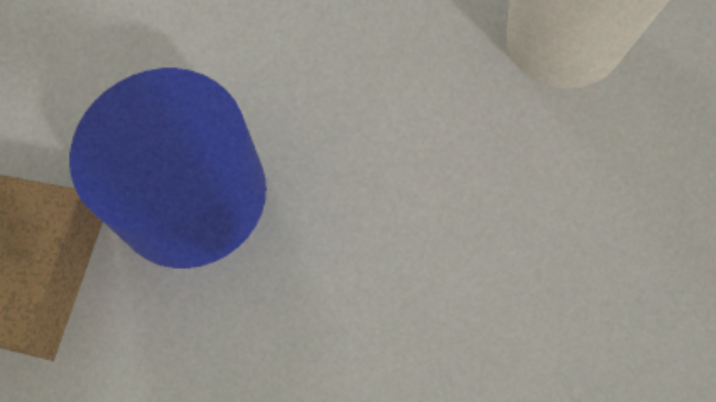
Q1. Work out how far the cylinder at [169, 168] is from the camera's viewpoint. [metres]
A1. 0.233

Q2. Determine whether the spot at pixel [267, 315] is located at a distance greater than 0.4 metres from the camera. Write 1 for yes and 0 for no.
A2. 0

Q3. Find the distance between the spot at pixel [76, 330] and the camera. [metres]
A3. 0.257

Q4. The spot at pixel [443, 233] — depth? [metres]
A4. 0.267

